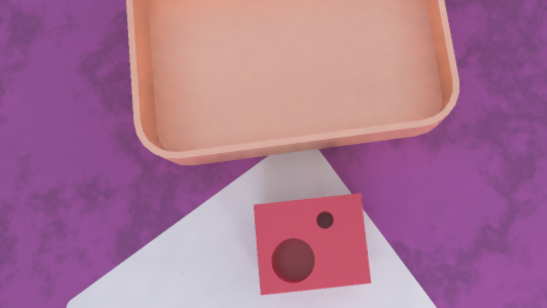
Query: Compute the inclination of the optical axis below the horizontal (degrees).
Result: 80
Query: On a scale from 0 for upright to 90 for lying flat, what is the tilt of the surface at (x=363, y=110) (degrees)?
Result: 90
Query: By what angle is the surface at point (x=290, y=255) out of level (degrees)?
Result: 0
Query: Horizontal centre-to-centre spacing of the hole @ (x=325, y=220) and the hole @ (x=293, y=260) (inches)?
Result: 1.6
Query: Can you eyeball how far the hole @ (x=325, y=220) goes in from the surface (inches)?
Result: 1.1
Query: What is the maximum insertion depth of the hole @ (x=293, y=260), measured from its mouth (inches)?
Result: 1.0
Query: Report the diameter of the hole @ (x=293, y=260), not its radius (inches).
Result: 1.4
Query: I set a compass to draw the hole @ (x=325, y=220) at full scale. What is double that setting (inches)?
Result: 0.6
